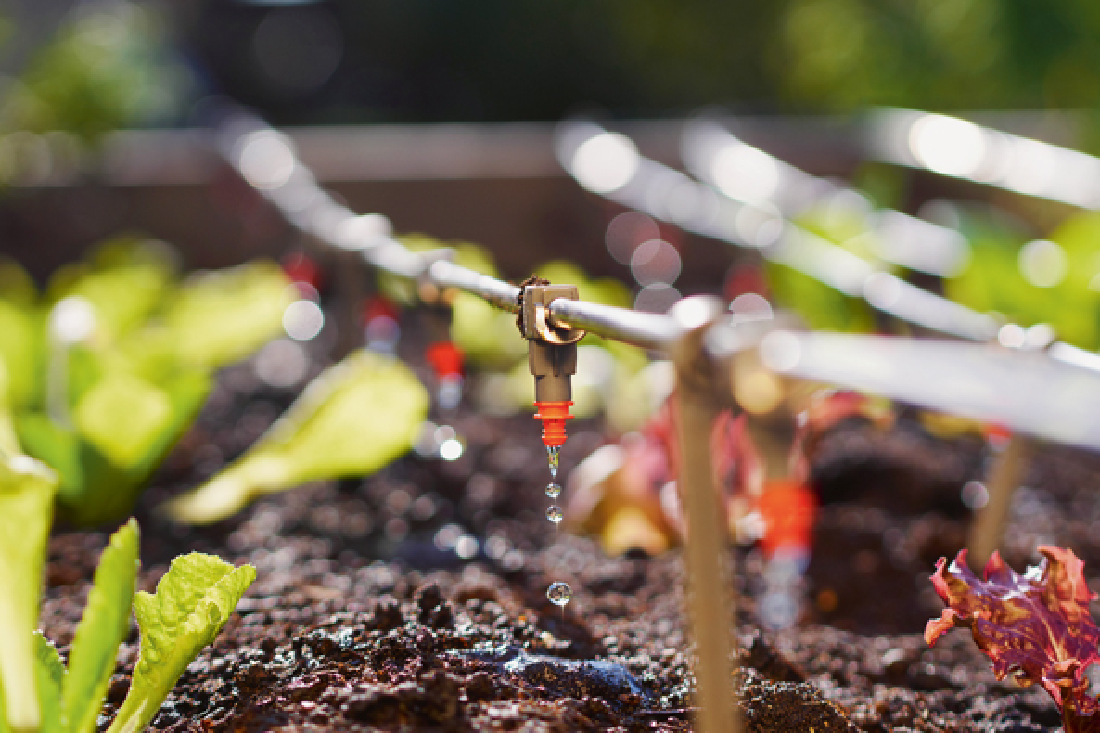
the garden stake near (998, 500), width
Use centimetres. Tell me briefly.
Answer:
Close to 0.9 centimeters.
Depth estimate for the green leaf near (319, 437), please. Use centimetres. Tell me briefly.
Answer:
Roughly 48.5 centimeters.
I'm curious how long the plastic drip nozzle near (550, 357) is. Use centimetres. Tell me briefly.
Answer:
Roughly 3.7 centimeters.
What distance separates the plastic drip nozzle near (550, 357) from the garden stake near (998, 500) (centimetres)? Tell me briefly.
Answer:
Straight line: 19.4 centimeters.
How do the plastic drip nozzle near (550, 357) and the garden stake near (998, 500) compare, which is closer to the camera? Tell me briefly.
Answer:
The plastic drip nozzle, it seems.
